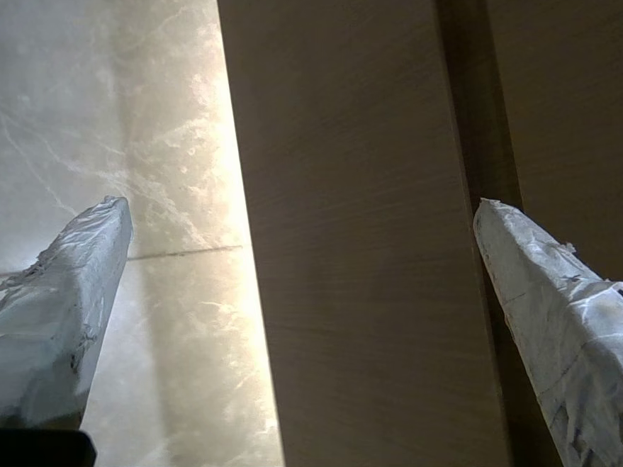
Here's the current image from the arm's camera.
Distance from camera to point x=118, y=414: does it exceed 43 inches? No
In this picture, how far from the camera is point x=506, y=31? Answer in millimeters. Roughly 250 millimeters
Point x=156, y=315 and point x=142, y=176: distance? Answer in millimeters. Roughly 198 millimeters
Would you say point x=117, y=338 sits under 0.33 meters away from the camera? No
